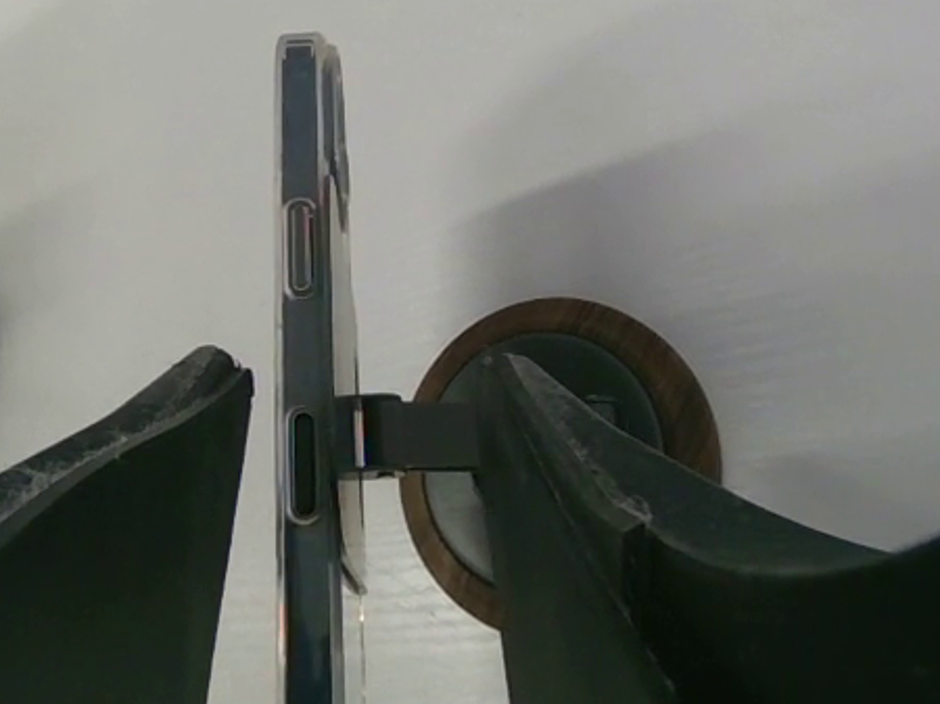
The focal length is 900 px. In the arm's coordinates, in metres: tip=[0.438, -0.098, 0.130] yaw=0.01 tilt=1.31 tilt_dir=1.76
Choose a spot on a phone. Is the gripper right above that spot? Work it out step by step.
Phone: at (308, 397)
Spot straight below the gripper: (613, 472)
Gap right in the image ≈ -0.012 m
Gap up in the image ≈ -0.002 m
Image right, in the arm's axes = (cos(yaw), sin(yaw)) = (cos(0.01), sin(0.01)) = (1.000, 0.010)
Image up, in the arm's axes = (-sin(yaw), cos(yaw)) = (-0.010, 1.000)
Move = gap right * image right + gap up * image up = -0.012 * (1.000, 0.010) + (-0.002) * (-0.010, 1.000) = (-0.012, -0.002) m
New position = tip + move = (0.438, -0.098) + (-0.012, -0.002) = (0.426, -0.100) m
Distance to move = sqrt((-0.012)^2 + (-0.002)^2) = 0.012 m
Lined up (within 0.02 m)? 0.012 < 0.02, so yes
